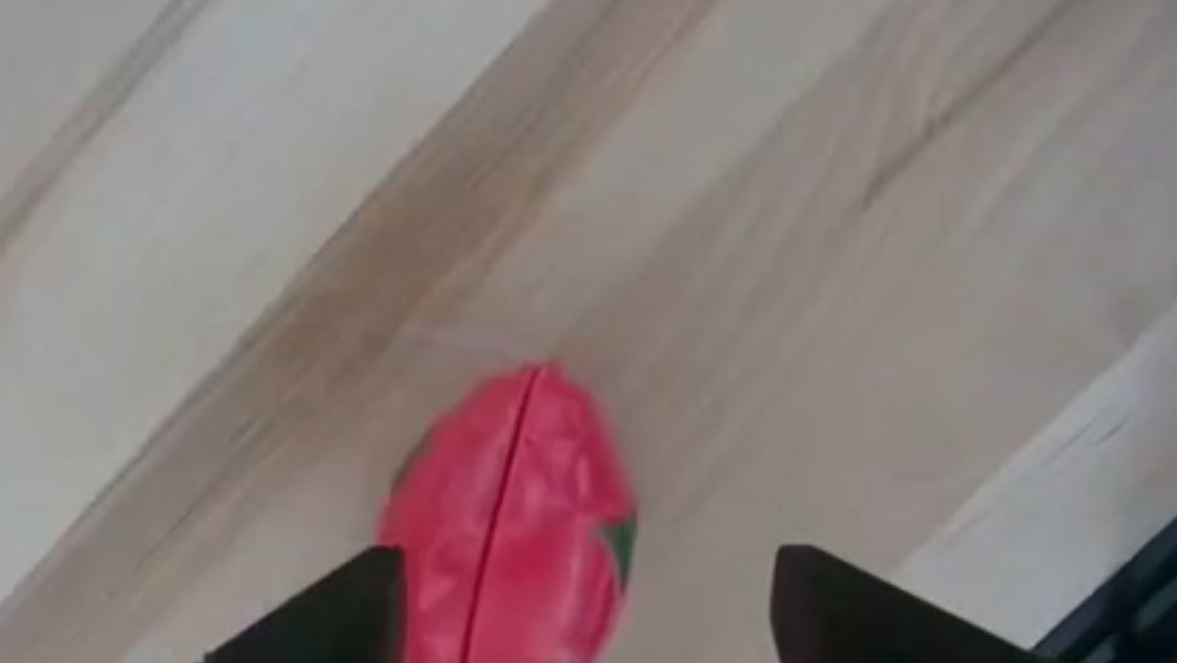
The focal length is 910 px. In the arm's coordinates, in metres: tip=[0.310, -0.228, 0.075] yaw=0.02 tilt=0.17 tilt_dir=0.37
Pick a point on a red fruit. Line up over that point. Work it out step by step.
Red fruit: pixel (504, 523)
Going straight down, the gripper lands at: (539, 482)
Gap right in the image ≈ -0.006 m
Gap up in the image ≈ -0.007 m
Image right, in the arm's axes = (cos(yaw), sin(yaw)) = (cos(0.02), sin(0.02)) = (1.000, 0.020)
Image up, in the arm's axes = (-sin(yaw), cos(yaw)) = (-0.020, 1.000)
Move = gap right × image right + gap up × image up = -0.006 × (1.000, 0.020) + (-0.007) × (-0.020, 1.000) = (-0.006, -0.007) m
Goal = tip + move = (0.310, -0.228) + (-0.006, -0.007) = (0.304, -0.235) m
Distance to move = √((-0.006)² + (-0.007)²) = 0.009 m
Already lined up (within 0.02 m)? 0.009 < 0.02, so yes
